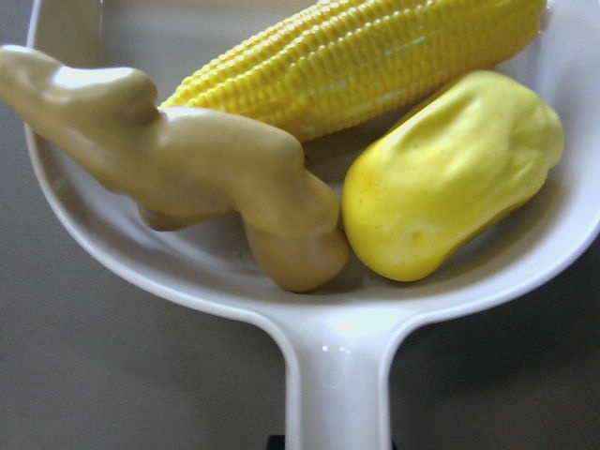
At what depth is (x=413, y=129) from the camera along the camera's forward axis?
0.16 m

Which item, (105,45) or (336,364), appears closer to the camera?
(336,364)

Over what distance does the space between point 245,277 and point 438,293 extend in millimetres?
74

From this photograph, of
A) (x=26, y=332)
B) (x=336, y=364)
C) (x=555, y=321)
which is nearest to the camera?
(x=336, y=364)

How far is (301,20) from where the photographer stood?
0.526ft

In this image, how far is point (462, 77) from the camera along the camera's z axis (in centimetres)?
16.8

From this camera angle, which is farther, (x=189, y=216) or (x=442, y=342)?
(x=442, y=342)

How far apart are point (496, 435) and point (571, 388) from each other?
4.2cm

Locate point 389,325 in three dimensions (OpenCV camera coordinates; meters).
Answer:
(0.028, 0.030, 0.135)

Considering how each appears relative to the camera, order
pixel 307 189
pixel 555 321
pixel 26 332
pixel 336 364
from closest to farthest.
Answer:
1. pixel 336 364
2. pixel 307 189
3. pixel 26 332
4. pixel 555 321

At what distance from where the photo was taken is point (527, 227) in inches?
6.71

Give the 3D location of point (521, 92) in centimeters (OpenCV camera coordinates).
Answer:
(8.1, -5.0, 15.9)

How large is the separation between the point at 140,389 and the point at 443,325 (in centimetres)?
13.4

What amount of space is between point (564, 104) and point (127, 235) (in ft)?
0.61

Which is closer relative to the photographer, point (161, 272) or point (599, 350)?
point (161, 272)

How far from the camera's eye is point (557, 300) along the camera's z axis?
202 millimetres

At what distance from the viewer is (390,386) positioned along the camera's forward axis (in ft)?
0.62

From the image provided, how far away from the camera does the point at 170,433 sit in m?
0.18

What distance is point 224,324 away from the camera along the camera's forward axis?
0.19m

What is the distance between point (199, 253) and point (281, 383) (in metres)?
0.07

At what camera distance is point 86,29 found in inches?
7.45

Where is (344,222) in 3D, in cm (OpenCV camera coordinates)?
(1.7, -0.2, 16.7)

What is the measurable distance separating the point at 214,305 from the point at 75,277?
0.09 metres
